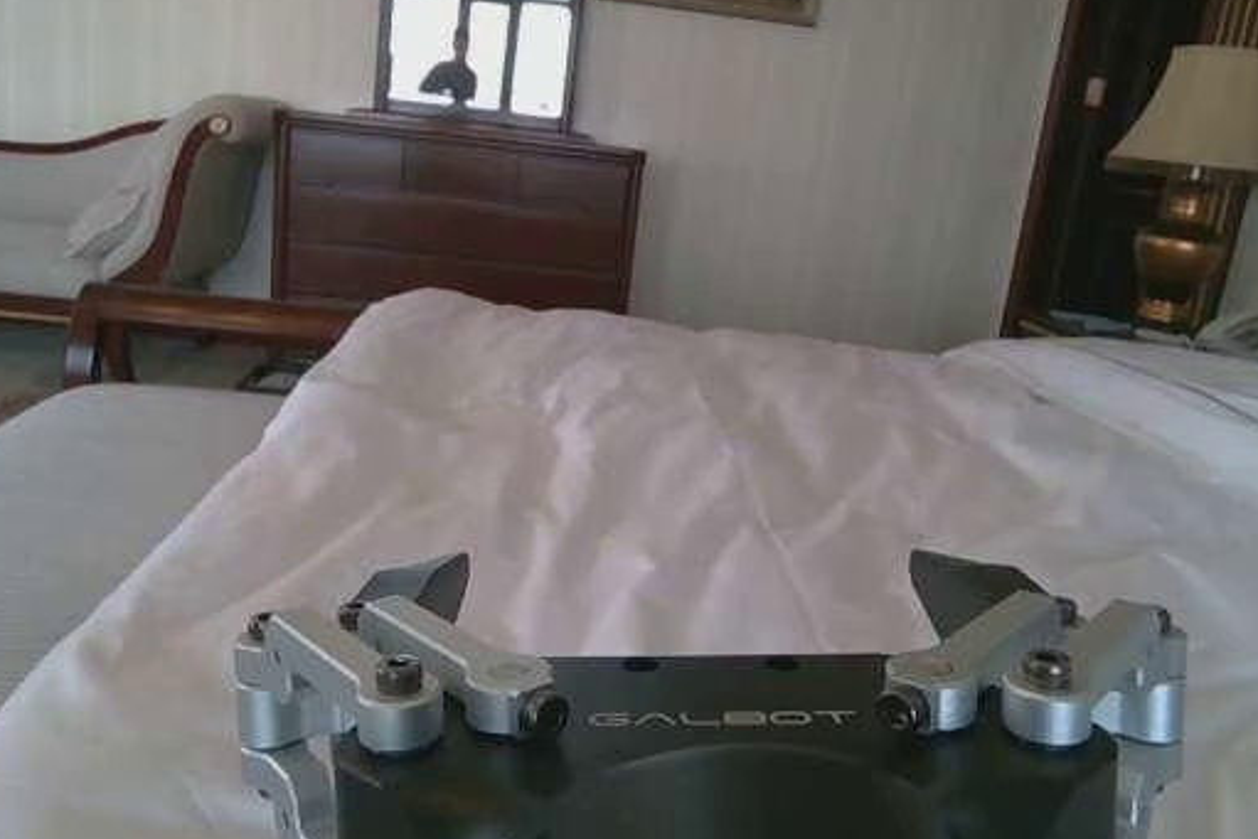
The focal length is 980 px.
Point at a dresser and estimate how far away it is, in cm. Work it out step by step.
Pixel: (392, 202)
Endpoints: (277, 205), (636, 217)
Size in pixels = sqrt((636 - 277)^2 + (217 - 205)^2) = 359 px
Physical size: about 113.2 cm
Distance = focal length * physical size / size in pixels = 980 * 113.2 / 359 = 309.0 cm
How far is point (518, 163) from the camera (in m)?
3.09
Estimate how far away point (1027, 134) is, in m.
3.76
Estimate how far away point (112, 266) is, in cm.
279.7
